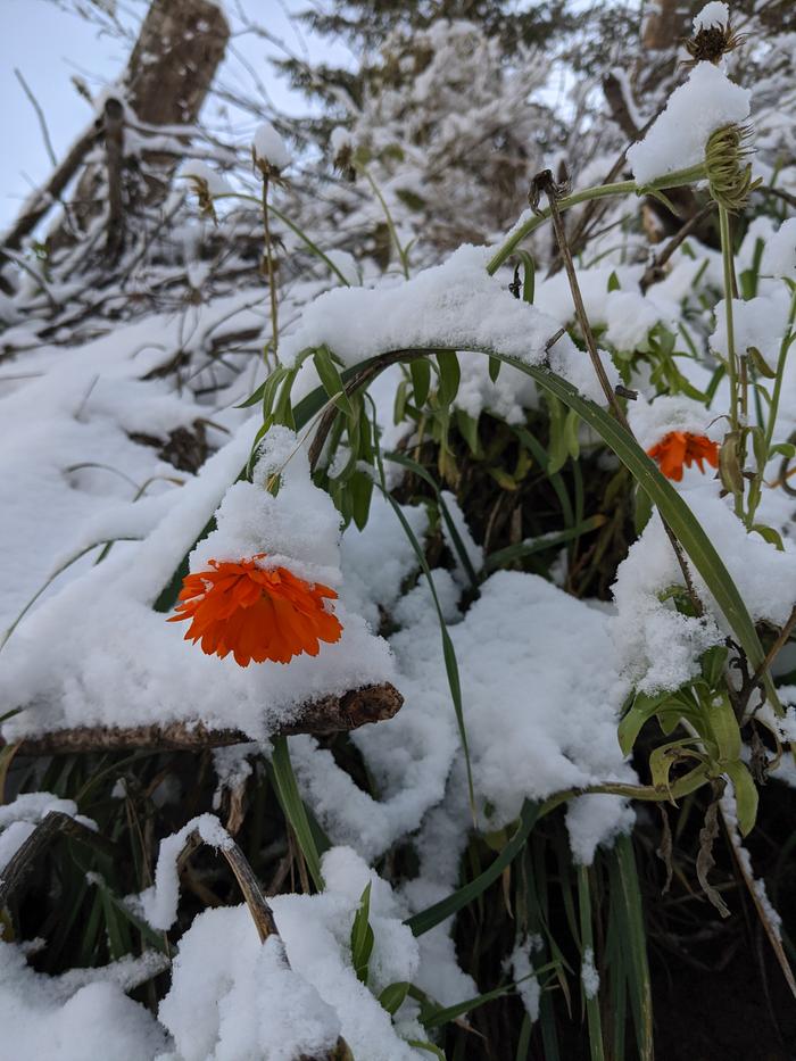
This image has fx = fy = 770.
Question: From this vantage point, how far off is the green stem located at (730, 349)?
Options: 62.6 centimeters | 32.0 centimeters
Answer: 32.0 centimeters

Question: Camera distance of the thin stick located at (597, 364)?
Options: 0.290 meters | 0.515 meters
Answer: 0.290 meters

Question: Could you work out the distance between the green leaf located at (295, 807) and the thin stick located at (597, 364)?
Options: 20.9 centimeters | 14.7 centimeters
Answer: 20.9 centimeters

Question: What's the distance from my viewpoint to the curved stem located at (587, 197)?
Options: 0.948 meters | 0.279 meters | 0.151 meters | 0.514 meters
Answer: 0.279 meters

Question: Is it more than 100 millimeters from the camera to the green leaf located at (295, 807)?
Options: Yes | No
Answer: Yes

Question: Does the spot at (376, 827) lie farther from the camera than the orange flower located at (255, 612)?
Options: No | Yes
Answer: Yes

